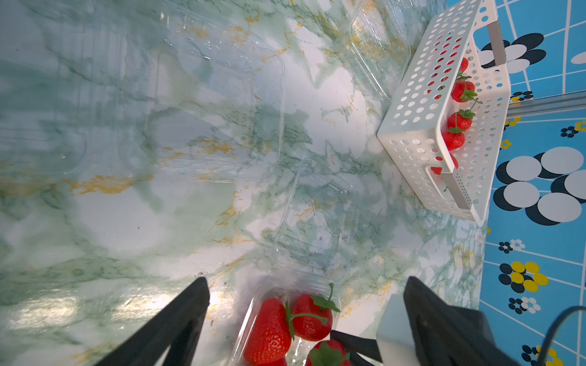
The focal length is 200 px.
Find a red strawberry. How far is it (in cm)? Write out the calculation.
Location: (328, 353)
Endpoints: (309, 353), (346, 353)
Apparent size = 346 - 309 = 37 px
Actual size: about 3.2 cm
Depth = focal length * actual size / apparent size = 200 * 3.2 / 37 = 17.3 cm
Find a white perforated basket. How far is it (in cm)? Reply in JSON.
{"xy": [414, 125], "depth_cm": 24.5}
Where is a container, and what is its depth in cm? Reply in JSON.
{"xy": [314, 235], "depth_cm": 22.9}
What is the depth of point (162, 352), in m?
0.07
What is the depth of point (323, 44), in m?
0.23
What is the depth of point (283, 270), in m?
0.21
